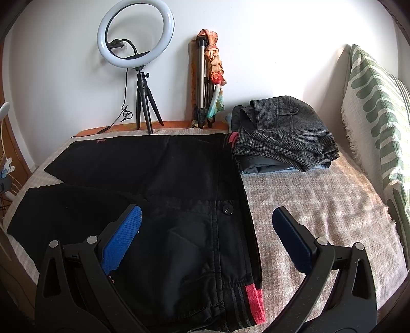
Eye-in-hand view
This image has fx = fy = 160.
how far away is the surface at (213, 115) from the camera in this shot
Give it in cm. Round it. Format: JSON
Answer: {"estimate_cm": 50}
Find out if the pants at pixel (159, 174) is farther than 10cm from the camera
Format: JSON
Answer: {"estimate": true}
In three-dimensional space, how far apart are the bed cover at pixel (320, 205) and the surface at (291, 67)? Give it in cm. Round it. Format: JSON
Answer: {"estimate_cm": 45}
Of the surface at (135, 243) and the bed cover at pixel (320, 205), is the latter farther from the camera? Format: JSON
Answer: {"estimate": true}
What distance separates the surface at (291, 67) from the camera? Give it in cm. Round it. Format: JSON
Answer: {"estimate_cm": 41}
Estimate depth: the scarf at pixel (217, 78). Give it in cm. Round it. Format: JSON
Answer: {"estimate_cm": 41}
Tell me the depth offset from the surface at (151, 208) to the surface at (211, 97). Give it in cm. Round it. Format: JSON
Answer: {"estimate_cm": 23}
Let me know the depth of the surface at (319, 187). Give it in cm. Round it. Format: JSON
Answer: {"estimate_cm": 28}
